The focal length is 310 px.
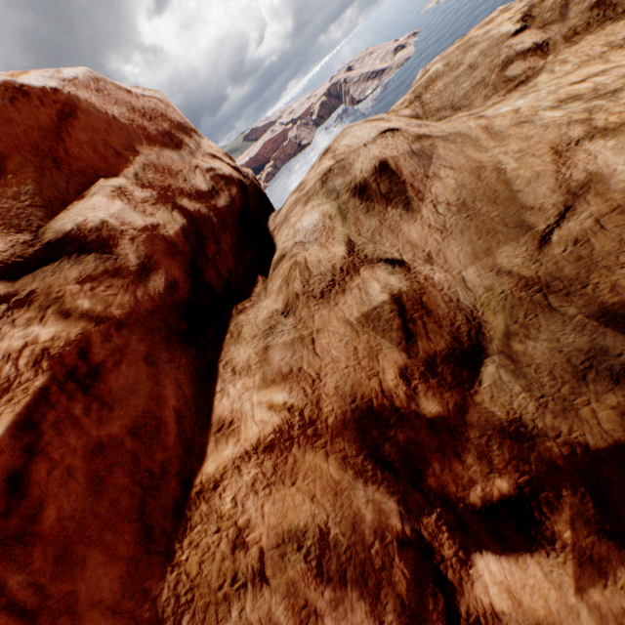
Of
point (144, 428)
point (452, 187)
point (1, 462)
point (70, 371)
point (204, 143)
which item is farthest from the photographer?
point (204, 143)

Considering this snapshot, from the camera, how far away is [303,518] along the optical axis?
2.43 meters

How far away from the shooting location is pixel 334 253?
402 cm

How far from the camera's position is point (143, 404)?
257cm

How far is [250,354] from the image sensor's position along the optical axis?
3.17 metres

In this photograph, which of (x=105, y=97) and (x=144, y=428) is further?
(x=105, y=97)

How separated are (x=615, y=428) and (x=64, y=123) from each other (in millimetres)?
6173

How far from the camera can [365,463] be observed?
2.77 m

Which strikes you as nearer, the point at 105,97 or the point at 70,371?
the point at 70,371

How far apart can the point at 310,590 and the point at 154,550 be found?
1.15 m

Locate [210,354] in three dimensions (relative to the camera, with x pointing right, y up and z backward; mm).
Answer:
(-1052, -438, -3221)

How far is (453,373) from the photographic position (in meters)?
3.14

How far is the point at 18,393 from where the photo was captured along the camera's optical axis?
213 cm

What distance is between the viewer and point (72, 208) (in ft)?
10.7

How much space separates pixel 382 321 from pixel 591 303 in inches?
71.3

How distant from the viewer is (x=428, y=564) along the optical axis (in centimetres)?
252

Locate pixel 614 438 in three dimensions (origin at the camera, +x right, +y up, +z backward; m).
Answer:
(2.37, -0.99, -2.45)

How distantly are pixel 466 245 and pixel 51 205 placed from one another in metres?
4.59

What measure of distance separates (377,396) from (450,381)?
2.53 ft

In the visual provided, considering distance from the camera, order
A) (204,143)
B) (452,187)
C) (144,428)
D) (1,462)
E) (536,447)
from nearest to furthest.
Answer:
(1,462)
(144,428)
(536,447)
(452,187)
(204,143)

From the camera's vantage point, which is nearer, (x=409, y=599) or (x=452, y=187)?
(x=409, y=599)

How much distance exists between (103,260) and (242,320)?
144 cm

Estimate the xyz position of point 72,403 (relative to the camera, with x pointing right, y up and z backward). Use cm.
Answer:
(-176, -67, -230)
